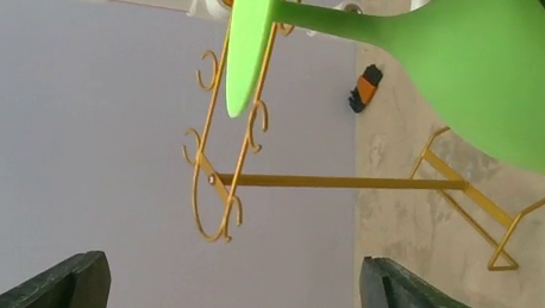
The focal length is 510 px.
> How far does the spot at (179, 173) lie from the point of view of this shot? (in cm) Leave out the unit.
72.0
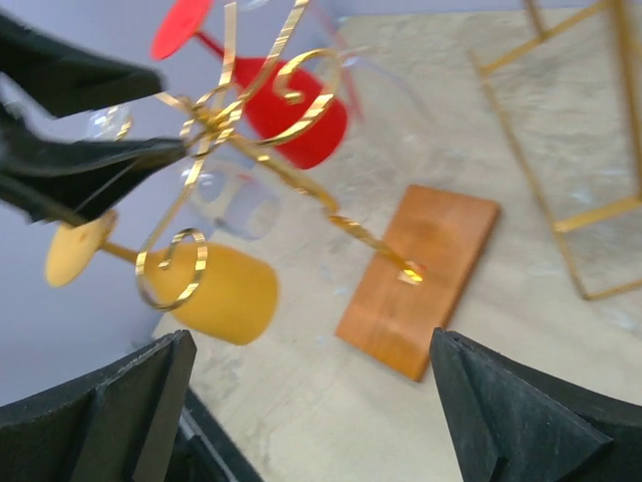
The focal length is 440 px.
> How far does the spot at (337, 167) lie from the point of view of this shot? (in cm) Leave out the unit.
67.2
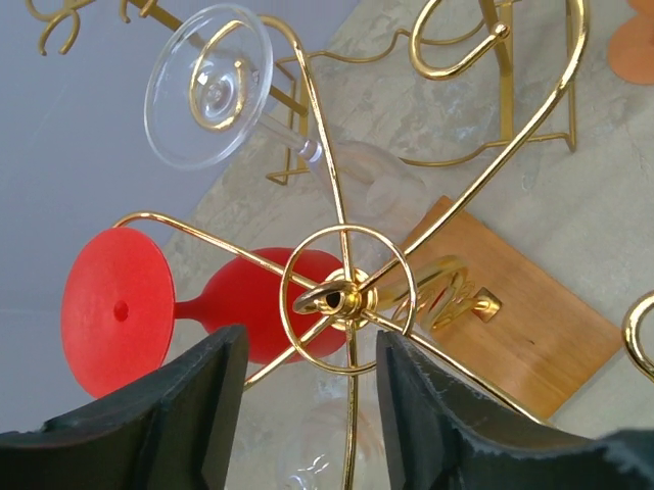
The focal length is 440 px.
> How far does the spot at (13, 22) lie from the point of view of this shot? (in cm) Leave out the unit.
38.1
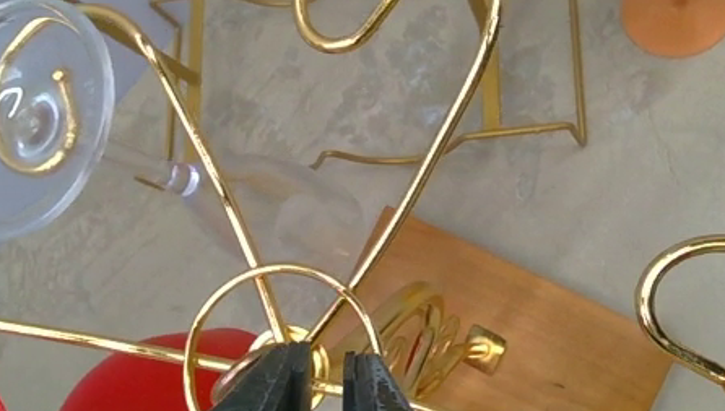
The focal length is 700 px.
> How far does the spot at (86, 56) lie from the point of view of this shot? (in cm) Leave out the unit.
19.5
